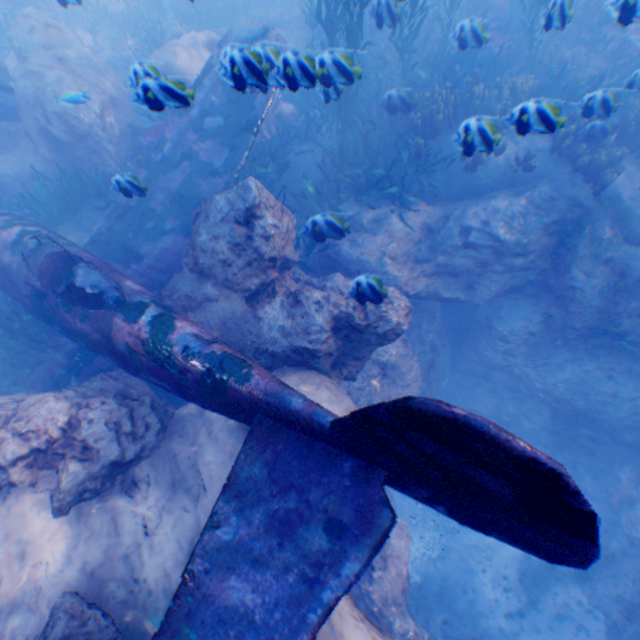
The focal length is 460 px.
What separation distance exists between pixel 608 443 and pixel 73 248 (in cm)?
1234

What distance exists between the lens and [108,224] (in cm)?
886

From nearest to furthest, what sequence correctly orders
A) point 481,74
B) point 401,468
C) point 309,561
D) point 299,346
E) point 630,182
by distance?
point 309,561, point 401,468, point 299,346, point 630,182, point 481,74

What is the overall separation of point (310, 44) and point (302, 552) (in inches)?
559

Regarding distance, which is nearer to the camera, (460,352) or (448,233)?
(448,233)

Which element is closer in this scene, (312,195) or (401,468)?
(401,468)

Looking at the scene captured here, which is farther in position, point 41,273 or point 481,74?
point 481,74

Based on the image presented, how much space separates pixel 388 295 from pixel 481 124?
7.95 ft

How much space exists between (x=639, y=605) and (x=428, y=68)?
44.4ft

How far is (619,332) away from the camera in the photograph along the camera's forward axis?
10.1 meters

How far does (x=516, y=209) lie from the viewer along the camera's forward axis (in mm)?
9607

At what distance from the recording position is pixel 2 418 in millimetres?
5225

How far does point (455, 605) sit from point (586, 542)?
54.8 ft

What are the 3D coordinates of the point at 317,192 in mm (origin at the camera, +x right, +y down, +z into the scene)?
(-92, -2545, 9383)

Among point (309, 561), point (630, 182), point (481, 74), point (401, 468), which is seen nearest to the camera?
point (309, 561)

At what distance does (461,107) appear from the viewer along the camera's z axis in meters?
11.5

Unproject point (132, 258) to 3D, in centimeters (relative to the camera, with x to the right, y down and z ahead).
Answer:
(-349, -114, 819)

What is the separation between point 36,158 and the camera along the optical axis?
10828 mm

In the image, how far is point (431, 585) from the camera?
17.8 meters

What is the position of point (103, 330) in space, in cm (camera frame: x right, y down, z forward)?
(-284, 14, 567)

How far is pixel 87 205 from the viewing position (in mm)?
10412

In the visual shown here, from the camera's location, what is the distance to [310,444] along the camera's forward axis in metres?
4.22

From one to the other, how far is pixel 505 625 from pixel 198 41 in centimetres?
1985
